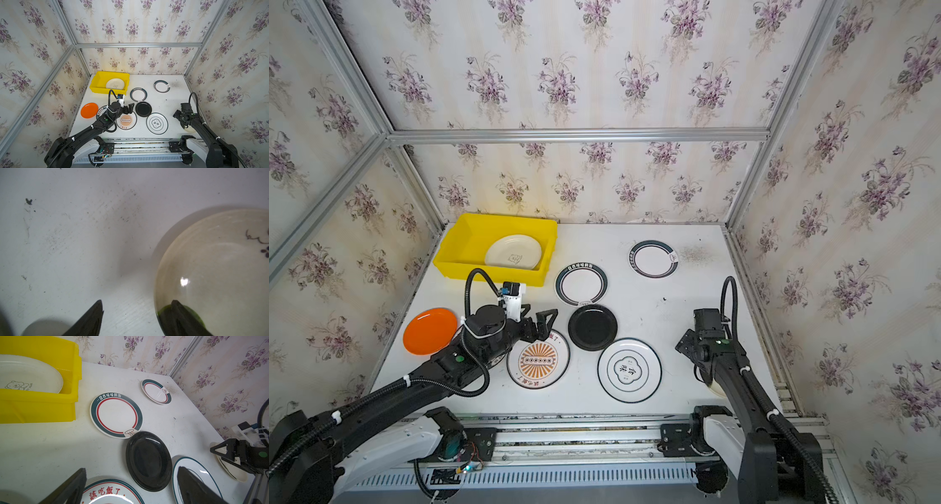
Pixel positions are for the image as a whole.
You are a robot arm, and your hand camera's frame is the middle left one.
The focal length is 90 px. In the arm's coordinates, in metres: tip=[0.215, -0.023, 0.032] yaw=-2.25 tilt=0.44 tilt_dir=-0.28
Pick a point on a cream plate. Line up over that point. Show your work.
Cream plate: pixel (218, 270)
Going straight down, the gripper lands at: (138, 292)
Gap right in the image ≈ 0.087 m
Gap up in the image ≈ 0.031 m
Image right, in the arm's axes = (cos(yaw), sin(yaw)) = (cos(-2.25), sin(-2.25)) = (-0.628, -0.778)
Image up, in the arm's axes = (-sin(yaw), cos(yaw)) = (0.778, -0.628)
Move = gap right · image right + gap up · image up = 0.087 · (-0.628, -0.778) + 0.031 · (0.778, -0.628) = (-0.031, -0.087) m
New position = tip + move = (0.215, -0.023) + (-0.031, -0.087) = (0.184, -0.110) m
Length of the move = √((-0.031)² + (-0.087)²) = 0.092 m
Lined up to begin with (within 0.02 m)? 0.092 ≥ 0.02, so no
